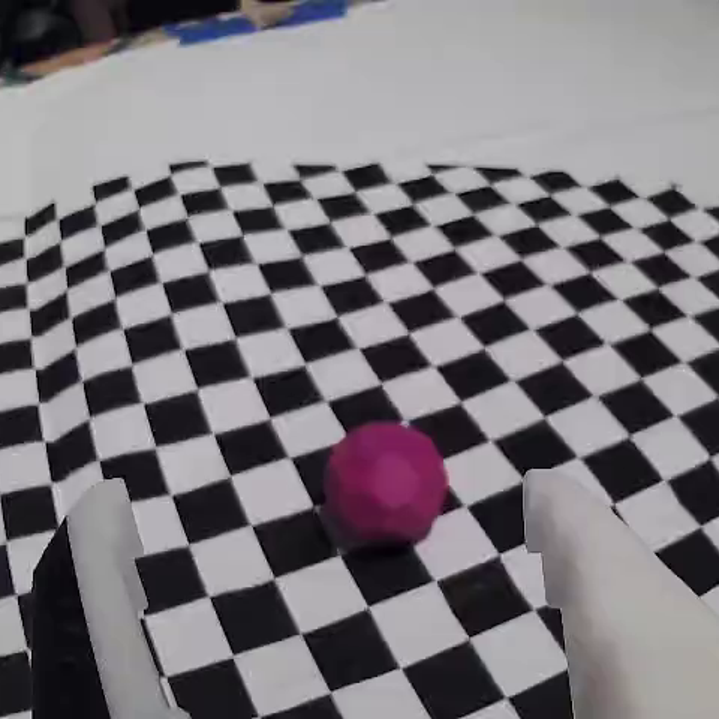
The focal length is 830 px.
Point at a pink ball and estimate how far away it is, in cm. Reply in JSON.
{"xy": [387, 483], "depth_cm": 21.0}
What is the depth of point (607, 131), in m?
0.431
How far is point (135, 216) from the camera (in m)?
0.342
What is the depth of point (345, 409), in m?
0.269
